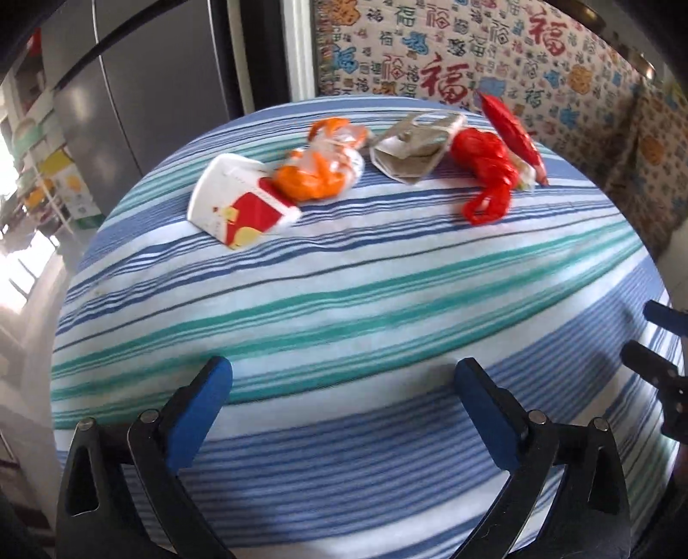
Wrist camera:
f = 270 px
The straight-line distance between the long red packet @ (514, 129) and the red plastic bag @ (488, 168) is 11.1 cm.
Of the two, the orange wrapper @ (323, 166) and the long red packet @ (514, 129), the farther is the long red packet.
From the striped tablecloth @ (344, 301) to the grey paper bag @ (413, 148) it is 12.6 cm.
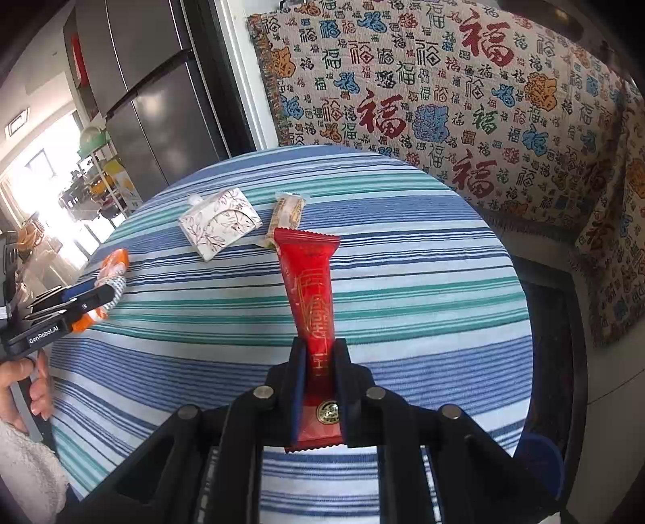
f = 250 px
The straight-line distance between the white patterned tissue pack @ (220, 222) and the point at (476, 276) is 27.5 cm.
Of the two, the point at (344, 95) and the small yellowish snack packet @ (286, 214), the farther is the point at (344, 95).
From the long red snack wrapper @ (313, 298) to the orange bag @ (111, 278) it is 22.5 cm.
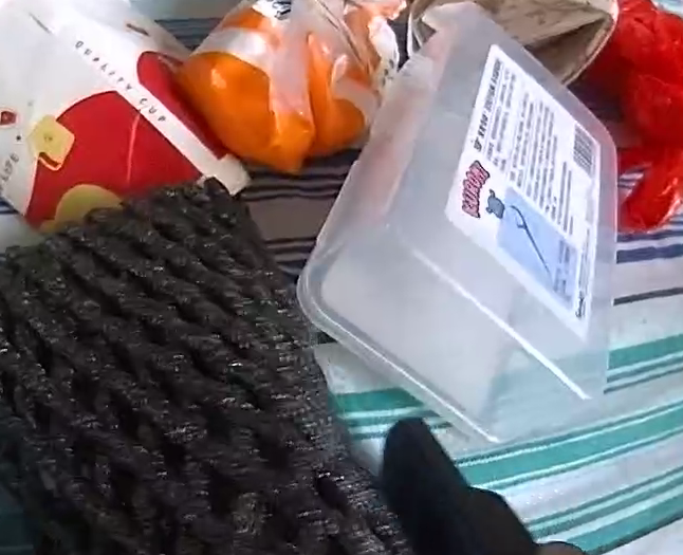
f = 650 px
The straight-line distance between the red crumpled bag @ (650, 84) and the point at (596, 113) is 3.6 cm.
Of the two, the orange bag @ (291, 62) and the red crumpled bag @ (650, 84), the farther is the red crumpled bag.
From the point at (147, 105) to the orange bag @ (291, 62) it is 3.4 cm.
